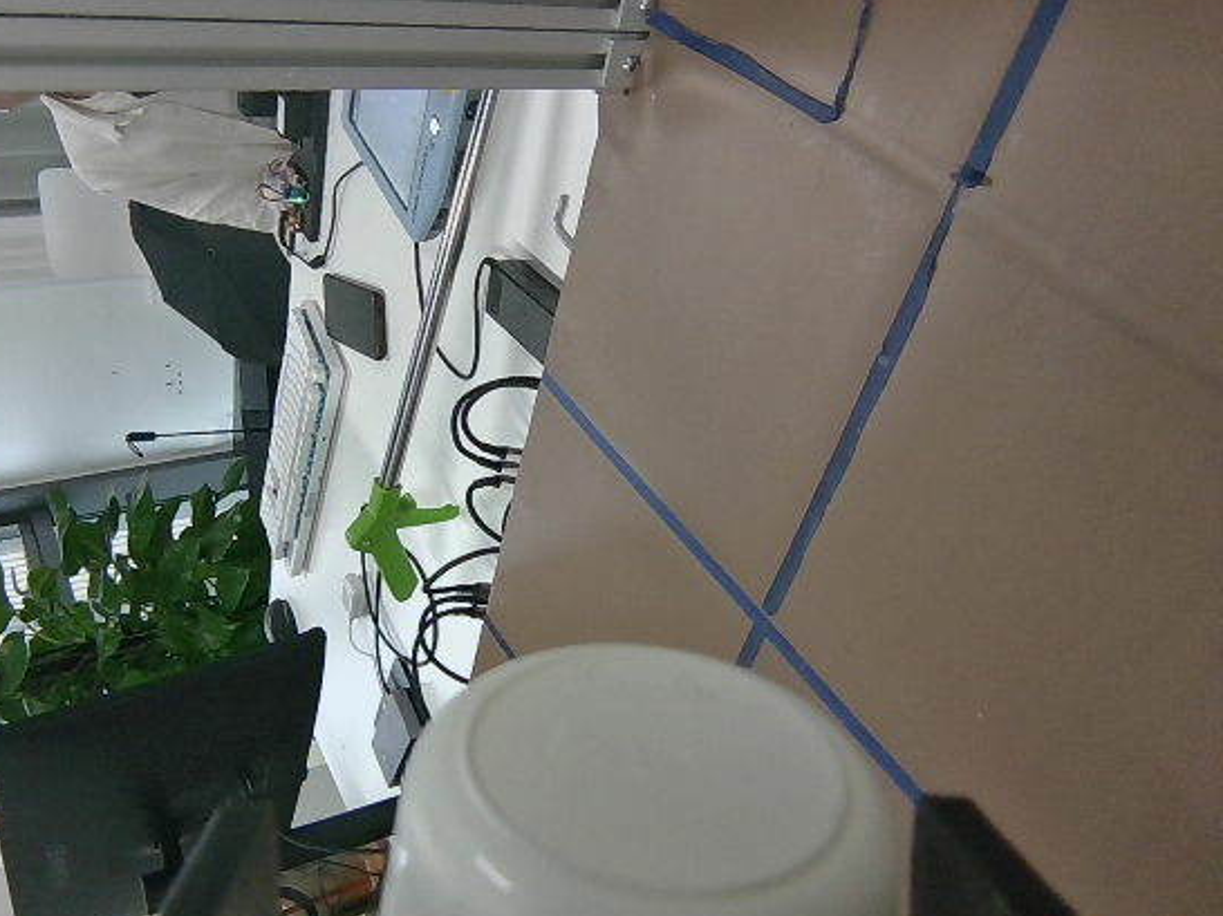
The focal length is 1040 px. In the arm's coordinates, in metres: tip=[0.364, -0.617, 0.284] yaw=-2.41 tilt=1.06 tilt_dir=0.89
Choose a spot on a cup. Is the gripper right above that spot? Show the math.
Cup: pixel (652, 807)
Where the gripper would land: right of the picture
Offset right in the picture: about 0.041 m (measured parallel to the ground, though from here the point appears left of the landing spot)
Offset up in the picture: about 0.032 m
Picture right, in the arm's axes = (cos(yaw), sin(yaw)) = (cos(-2.41), sin(-2.41)) = (-0.744, -0.668)
Picture up, in the arm's axes = (-sin(yaw), cos(yaw)) = (0.668, -0.744)
Move = offset right * picture right + offset up * picture up = 0.041 * (-0.744, -0.668) + 0.032 * (0.668, -0.744) = (-0.009, -0.051) m
New position = tip + move = (0.364, -0.617) + (-0.009, -0.051) = (0.355, -0.668) m
Distance to move = sqrt((-0.009)^2 + (-0.051)^2) = 0.052 m
Lined up (within 0.02 m)? 0.052 >= 0.02, so no
